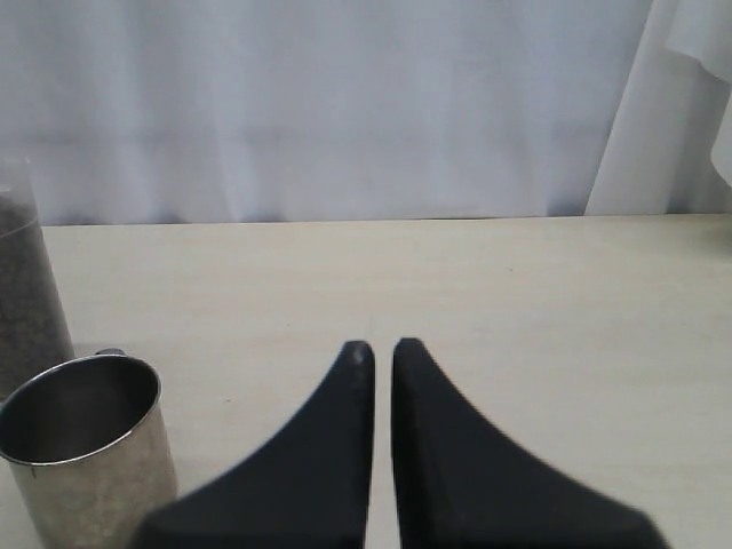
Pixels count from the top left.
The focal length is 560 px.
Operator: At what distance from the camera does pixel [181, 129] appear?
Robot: Approximately 67.4 centimeters.
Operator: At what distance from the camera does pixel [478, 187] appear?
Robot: Approximately 71.2 centimeters.
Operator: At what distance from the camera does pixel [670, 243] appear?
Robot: Approximately 66.2 centimeters.
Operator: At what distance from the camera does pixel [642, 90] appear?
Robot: Approximately 65.5 centimeters.
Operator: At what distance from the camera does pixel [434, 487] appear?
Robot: Approximately 6.3 centimeters.
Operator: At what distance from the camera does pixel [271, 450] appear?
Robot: Approximately 7.3 centimeters.
